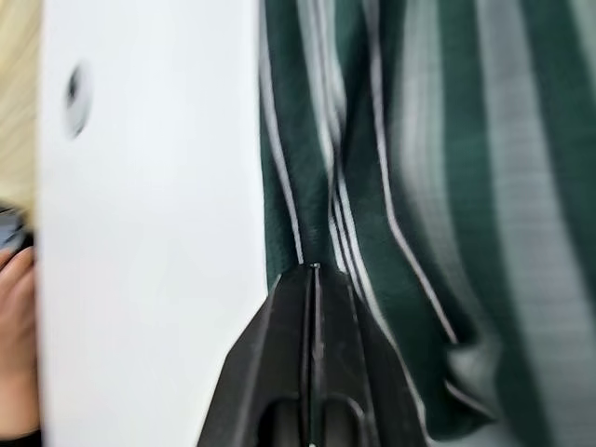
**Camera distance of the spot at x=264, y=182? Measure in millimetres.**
Somewhere near 100 mm.

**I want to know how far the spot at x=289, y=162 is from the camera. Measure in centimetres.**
About 9.7 cm from the camera.

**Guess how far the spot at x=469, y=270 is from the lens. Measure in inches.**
About 3.3 in from the camera.

